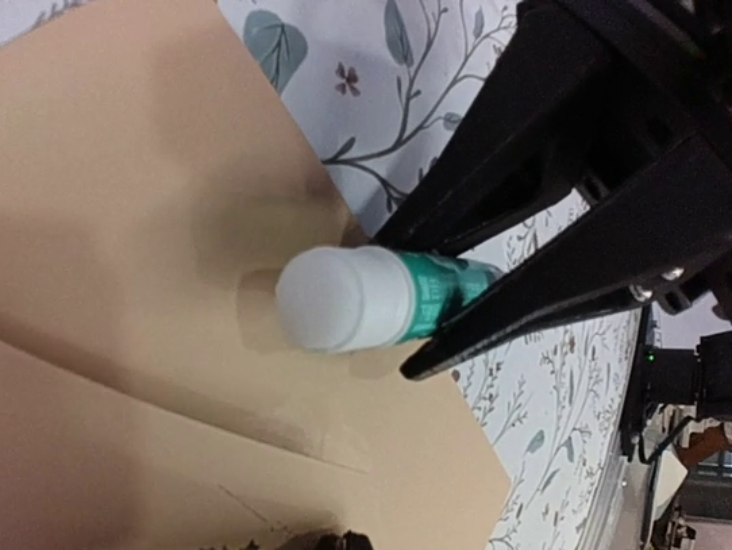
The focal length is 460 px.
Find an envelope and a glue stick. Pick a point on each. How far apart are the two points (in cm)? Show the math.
Envelope: pixel (120, 185), depth ≈ 7.4 cm
Glue stick: pixel (363, 297), depth ≈ 7.0 cm
Gap across the image ≈ 4.8 cm
Depth gap = 7.4 - 7.0 = 0.4 cm
Total distance = sqrt(gap across the image^2 + depth gap^2) = sqrt(4.8^2 + 0.4^2) = 4.8 cm
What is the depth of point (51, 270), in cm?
6.6
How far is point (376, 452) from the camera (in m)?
0.122
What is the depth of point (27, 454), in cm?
6.1
